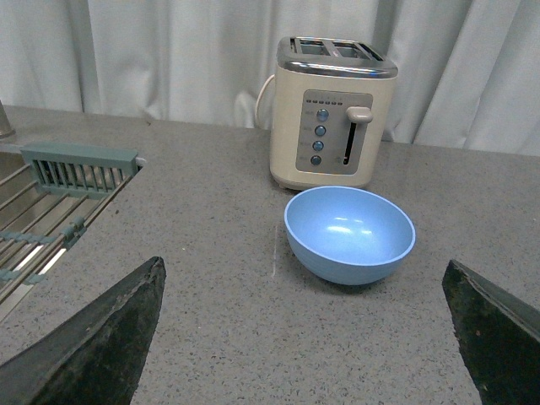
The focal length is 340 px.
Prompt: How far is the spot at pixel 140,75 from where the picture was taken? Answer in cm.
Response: about 69.0 cm

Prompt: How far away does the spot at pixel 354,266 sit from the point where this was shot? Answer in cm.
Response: about 29.9 cm

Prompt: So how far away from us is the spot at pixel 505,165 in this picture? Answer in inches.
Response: about 25.3 in

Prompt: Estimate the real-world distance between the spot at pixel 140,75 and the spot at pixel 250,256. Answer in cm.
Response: about 51.1 cm

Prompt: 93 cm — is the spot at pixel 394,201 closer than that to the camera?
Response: yes

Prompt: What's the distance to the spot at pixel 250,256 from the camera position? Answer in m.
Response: about 0.384 m

